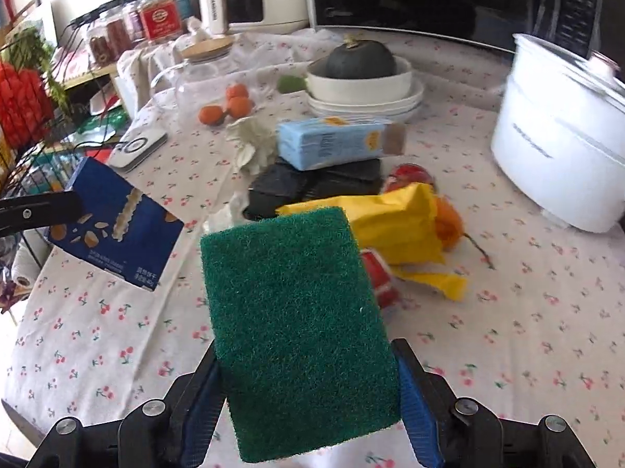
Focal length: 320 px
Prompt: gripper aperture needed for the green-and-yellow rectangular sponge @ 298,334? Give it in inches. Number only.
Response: 2

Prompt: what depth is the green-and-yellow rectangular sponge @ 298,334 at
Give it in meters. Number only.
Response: 0.10

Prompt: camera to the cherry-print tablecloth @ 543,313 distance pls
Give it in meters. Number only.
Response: 0.23

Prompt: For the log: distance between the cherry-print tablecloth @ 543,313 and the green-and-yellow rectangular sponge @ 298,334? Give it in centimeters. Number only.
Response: 25

